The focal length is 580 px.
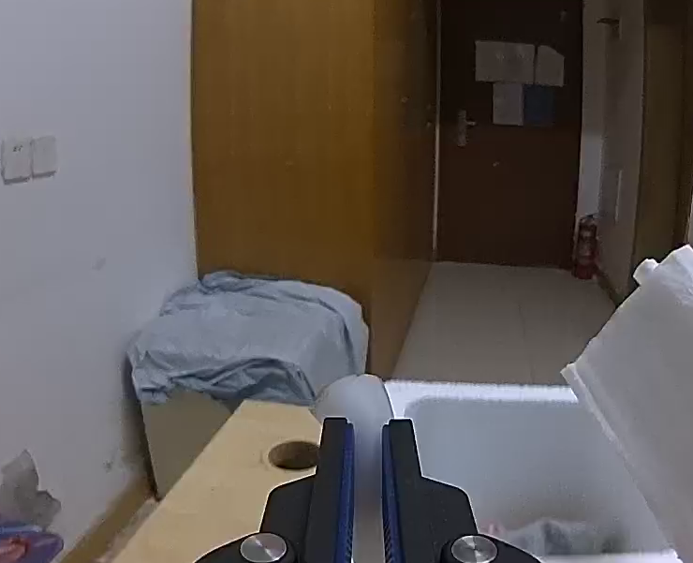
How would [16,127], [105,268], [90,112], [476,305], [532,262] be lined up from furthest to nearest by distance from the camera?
[532,262] → [476,305] → [105,268] → [90,112] → [16,127]

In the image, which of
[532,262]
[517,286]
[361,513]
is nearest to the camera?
[361,513]

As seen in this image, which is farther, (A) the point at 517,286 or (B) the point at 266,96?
(A) the point at 517,286

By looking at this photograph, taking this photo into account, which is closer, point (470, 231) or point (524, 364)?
point (524, 364)

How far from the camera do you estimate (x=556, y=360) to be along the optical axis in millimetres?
2577

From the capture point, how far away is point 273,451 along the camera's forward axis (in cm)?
58.6

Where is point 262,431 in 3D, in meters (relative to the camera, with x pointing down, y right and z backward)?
(0.167, -0.094, -0.624)

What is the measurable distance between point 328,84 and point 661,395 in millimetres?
1629

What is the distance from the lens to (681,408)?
148 mm

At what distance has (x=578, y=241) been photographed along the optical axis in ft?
12.87

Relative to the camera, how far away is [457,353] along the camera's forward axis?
105.67 inches

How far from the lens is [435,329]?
2.98m

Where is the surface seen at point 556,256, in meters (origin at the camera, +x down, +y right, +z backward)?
(-0.191, 1.568, -4.113)

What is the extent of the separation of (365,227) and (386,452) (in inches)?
65.06

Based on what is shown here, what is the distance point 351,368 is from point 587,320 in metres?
1.91

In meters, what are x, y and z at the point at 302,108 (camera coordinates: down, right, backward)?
(-0.524, -0.136, -1.691)

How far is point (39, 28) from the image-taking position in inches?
40.88

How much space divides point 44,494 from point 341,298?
101.9 centimetres

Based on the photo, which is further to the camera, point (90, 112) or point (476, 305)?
point (476, 305)

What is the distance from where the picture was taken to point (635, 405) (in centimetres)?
15.9

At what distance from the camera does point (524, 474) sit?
353mm

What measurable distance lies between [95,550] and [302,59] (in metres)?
1.52

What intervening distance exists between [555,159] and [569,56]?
2.536ft
